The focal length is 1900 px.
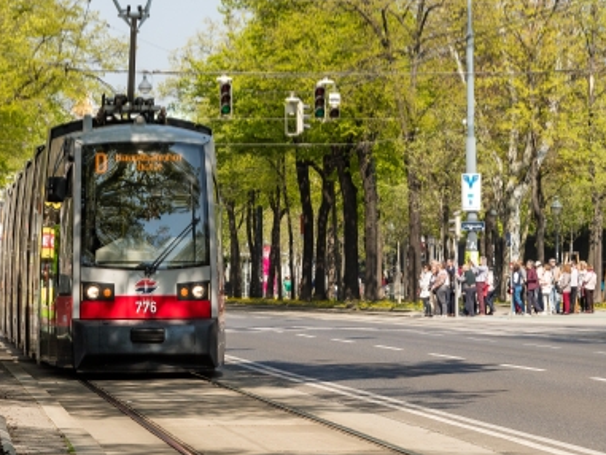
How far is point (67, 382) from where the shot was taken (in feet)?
79.8

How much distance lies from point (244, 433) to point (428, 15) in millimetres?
43931

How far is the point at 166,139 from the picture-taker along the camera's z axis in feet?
81.5

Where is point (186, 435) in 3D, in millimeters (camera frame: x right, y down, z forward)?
(-1008, 1802, 16610)

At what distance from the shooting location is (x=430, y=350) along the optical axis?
3198 centimetres

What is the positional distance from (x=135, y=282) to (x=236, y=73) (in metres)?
44.0

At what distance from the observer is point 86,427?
17.5 metres

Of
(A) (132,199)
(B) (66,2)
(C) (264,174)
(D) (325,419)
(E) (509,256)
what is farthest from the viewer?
(C) (264,174)

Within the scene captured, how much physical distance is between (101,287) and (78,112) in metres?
46.3

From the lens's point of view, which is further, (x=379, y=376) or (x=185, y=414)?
(x=379, y=376)

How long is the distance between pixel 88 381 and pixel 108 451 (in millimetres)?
9660

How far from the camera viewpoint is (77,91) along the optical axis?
5243 cm

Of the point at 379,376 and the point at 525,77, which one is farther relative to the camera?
the point at 525,77

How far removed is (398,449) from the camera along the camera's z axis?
1502 cm

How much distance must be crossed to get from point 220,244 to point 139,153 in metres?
1.58

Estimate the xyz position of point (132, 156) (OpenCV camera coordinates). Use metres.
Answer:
(-2.21, -0.92, 24.76)

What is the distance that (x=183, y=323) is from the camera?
2442cm

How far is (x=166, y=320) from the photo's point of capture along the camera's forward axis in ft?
80.0

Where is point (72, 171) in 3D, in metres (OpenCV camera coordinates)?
(-3.00, -0.73, 24.77)

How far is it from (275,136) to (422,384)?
153 feet

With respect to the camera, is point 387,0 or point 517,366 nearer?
point 517,366

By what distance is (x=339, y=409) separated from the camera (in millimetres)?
19332

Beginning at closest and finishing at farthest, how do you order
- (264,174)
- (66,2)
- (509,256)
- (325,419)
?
1. (325,419)
2. (66,2)
3. (509,256)
4. (264,174)
